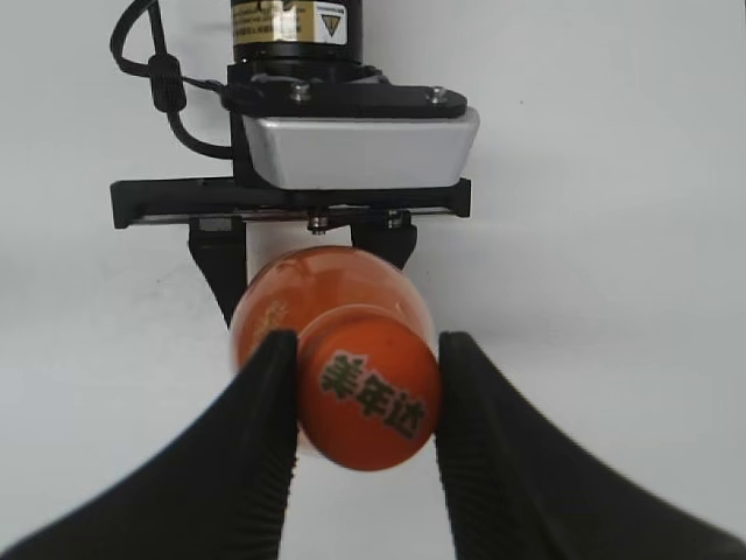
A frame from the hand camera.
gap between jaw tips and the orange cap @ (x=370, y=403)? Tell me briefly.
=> approx 13 millimetres
